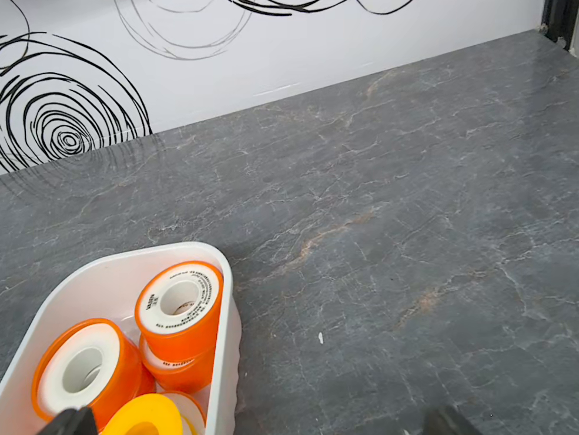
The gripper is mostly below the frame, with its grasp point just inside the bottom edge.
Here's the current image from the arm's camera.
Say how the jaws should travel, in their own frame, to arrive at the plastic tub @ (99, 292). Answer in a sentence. In the end effector's own frame, reaching the plastic tub @ (99, 292) takes a move of 5.6 inches left, 5.2 inches down and 8.4 inches forward.
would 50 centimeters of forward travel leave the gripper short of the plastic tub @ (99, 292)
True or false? false
